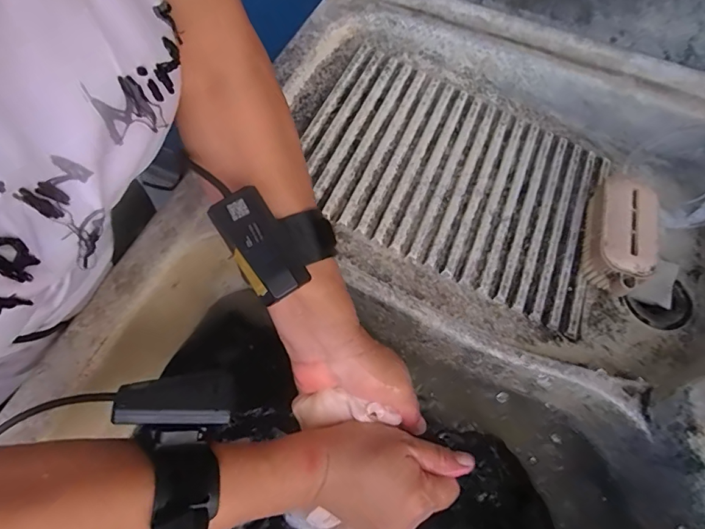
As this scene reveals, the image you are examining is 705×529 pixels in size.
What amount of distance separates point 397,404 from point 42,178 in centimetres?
25.7

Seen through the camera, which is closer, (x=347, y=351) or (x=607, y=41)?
(x=347, y=351)

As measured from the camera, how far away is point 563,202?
50.5 centimetres

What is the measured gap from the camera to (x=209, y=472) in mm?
259

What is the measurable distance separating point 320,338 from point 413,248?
17.2 cm

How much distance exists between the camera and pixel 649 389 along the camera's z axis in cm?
38.0

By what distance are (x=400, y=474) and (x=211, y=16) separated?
0.302 meters

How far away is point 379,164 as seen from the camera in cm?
48.1

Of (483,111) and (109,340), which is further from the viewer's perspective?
(483,111)

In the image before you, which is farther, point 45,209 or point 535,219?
point 535,219

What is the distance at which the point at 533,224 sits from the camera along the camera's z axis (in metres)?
0.483

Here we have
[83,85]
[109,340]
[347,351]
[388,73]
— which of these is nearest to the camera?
[83,85]

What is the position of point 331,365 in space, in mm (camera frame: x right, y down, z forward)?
(-15, 71, 309)

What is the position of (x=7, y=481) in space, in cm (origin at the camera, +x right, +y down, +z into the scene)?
(-16.8, 10.5, 21.2)

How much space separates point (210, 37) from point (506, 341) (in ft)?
1.141

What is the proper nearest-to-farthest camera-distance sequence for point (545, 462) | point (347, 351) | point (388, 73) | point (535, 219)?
point (347, 351), point (545, 462), point (535, 219), point (388, 73)

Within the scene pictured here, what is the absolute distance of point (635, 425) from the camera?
376 mm

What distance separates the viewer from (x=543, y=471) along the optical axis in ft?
1.347

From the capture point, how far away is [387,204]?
46.0 cm

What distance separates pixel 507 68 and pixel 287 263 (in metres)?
0.437

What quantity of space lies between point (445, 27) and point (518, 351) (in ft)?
1.300

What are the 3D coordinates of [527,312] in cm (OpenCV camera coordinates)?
(17.2, 4.7, 44.1)

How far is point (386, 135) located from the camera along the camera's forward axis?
500 mm
